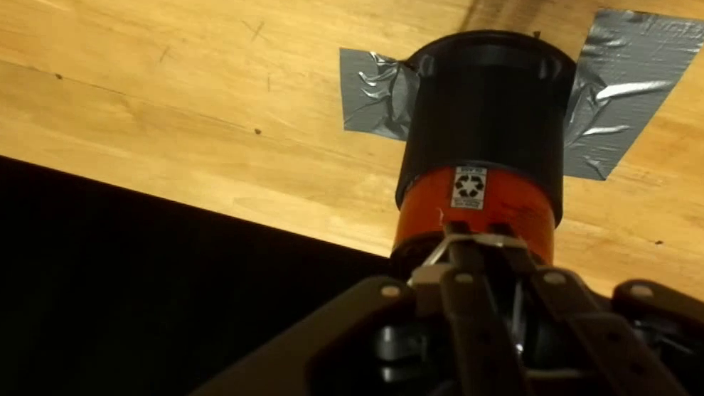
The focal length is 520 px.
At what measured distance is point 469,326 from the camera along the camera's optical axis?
10.0cm

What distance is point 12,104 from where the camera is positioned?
398 mm

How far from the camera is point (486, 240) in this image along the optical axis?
15.7cm

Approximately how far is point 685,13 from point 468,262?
0.521 feet

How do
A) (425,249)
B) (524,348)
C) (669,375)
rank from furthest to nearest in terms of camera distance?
(425,249) > (524,348) > (669,375)

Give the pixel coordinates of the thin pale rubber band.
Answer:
(495, 240)

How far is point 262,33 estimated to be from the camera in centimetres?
27.3

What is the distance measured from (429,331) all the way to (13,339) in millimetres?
647

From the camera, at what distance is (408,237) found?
21.3 cm

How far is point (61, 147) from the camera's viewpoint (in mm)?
438

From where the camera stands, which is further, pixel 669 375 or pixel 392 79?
pixel 392 79

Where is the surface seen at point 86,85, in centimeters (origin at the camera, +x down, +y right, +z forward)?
(-7.4, -17.4, 35.3)

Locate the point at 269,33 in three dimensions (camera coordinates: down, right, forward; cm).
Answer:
(-8.6, -4.3, 27.2)

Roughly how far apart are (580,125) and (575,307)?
0.190 meters

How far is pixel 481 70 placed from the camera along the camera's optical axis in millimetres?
238

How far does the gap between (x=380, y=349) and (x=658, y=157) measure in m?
0.243

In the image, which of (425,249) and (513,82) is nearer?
(425,249)

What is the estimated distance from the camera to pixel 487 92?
0.232 metres
